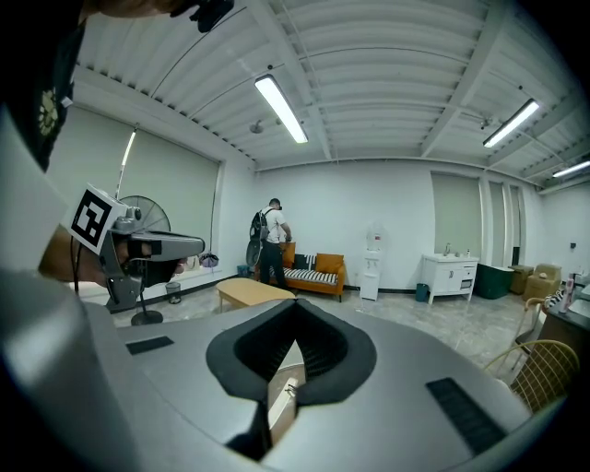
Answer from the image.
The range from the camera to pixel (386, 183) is 7.9 ft.
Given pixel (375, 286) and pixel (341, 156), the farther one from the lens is pixel (341, 156).
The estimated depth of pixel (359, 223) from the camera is 8.5 ft.
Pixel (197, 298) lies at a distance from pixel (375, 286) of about 9.9 ft.
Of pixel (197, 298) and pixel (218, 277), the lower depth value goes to pixel (197, 298).
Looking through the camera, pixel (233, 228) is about 9.7 ft away.
